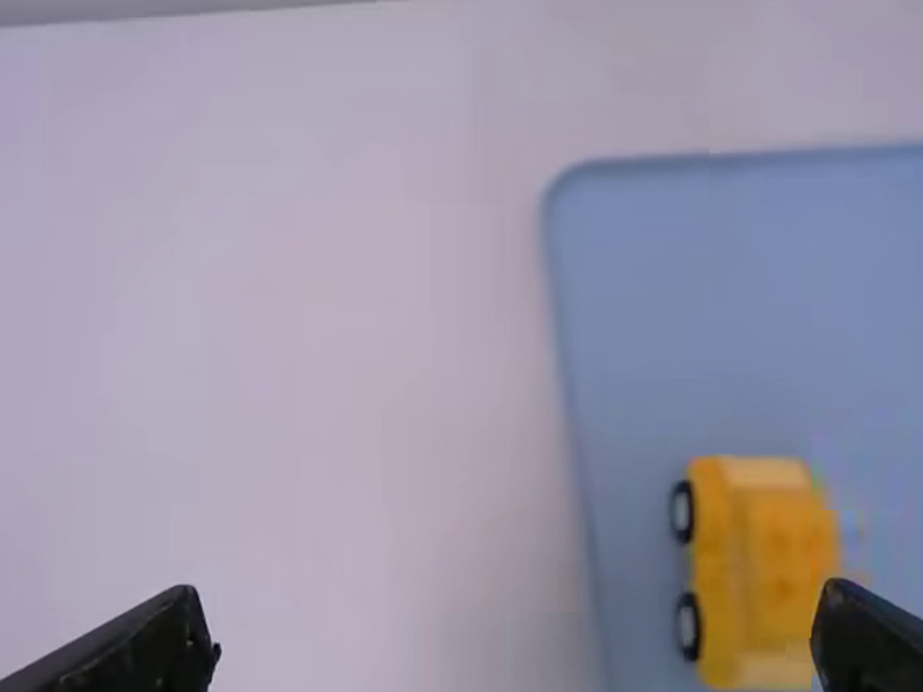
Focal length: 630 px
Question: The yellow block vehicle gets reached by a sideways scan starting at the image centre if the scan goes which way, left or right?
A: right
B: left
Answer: A

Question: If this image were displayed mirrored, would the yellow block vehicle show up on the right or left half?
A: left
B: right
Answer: A

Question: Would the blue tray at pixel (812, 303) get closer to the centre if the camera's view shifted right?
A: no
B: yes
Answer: B

